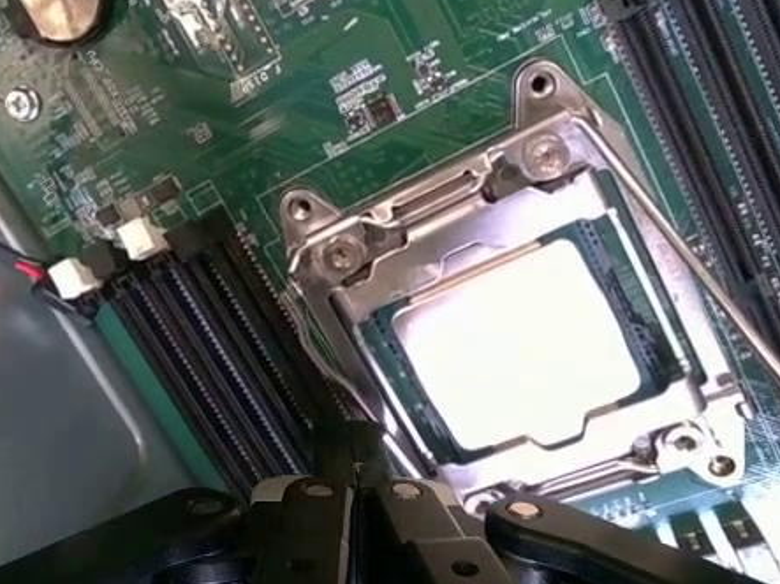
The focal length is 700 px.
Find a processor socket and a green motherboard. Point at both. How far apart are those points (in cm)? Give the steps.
Processor socket: at (511, 317), depth ≈ 14.6 cm
Green motherboard: at (326, 20), depth ≈ 14.3 cm
Gap in the image plane ≈ 7.3 cm
Depth gap = 14.6 - 14.3 = 0.3 cm
Distance = √(gap in the image plane² + depth gap²) = √(7.3² + 0.3²) = 7.3 cm
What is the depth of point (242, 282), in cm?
16.2
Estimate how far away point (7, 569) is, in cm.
8.8
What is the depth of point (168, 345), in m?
0.173
